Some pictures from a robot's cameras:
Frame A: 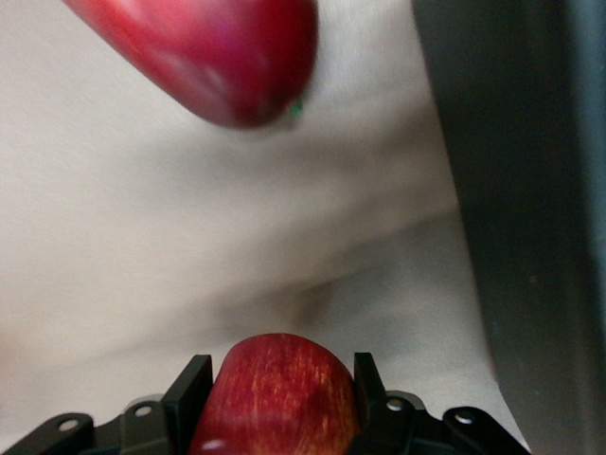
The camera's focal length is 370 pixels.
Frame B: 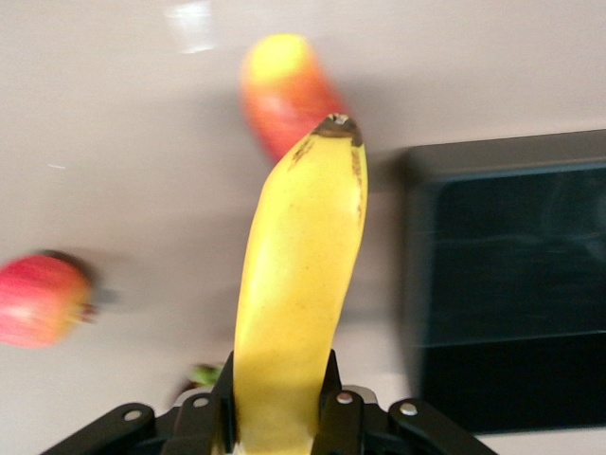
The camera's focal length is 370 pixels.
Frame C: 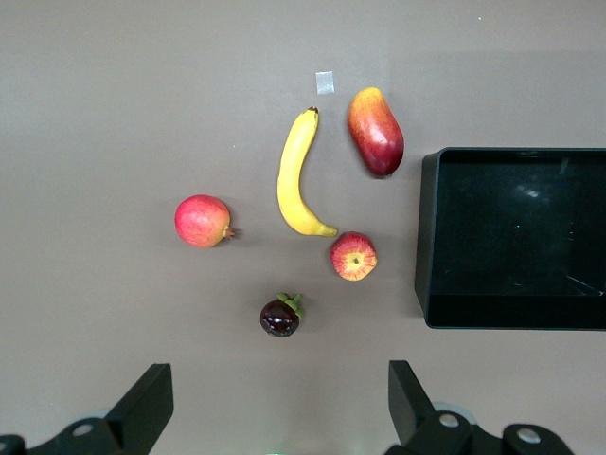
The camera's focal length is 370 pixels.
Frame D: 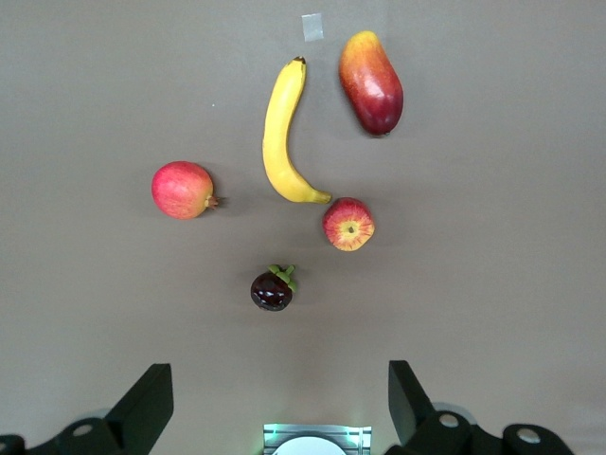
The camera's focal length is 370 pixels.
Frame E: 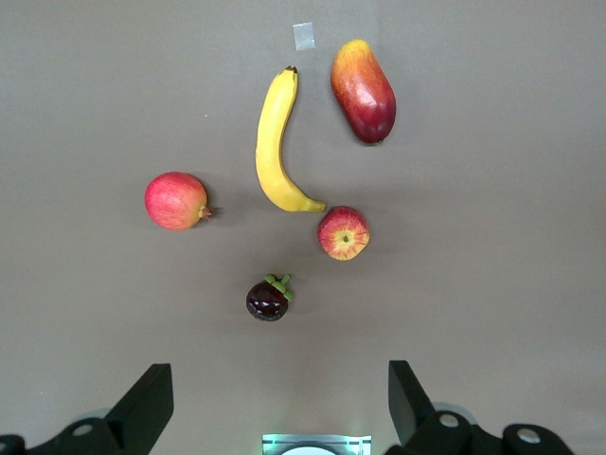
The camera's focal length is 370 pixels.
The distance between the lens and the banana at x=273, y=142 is 0.466 meters.
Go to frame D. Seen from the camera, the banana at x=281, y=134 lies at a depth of 0.469 meters.
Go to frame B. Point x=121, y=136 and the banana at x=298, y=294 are 0.253 meters apart.
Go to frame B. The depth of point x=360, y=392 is 0.135 meters.
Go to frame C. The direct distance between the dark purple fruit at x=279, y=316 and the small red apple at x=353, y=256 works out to 0.146 meters.
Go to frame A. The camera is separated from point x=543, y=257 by 0.093 meters.
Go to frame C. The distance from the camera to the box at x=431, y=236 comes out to 0.483 meters.
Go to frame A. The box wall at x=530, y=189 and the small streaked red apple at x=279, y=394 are 0.097 meters apart.
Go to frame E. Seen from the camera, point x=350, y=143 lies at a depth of 0.496 meters.
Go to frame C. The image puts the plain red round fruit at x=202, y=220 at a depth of 0.512 meters.
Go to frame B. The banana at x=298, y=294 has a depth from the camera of 0.112 meters.
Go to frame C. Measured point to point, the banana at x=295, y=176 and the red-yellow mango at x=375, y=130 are 0.127 meters apart.
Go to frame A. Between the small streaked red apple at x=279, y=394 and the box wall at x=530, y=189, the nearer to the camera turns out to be the box wall.
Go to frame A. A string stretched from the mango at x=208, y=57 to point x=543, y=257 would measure 0.102 meters.
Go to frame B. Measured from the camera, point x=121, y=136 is 0.294 meters away.
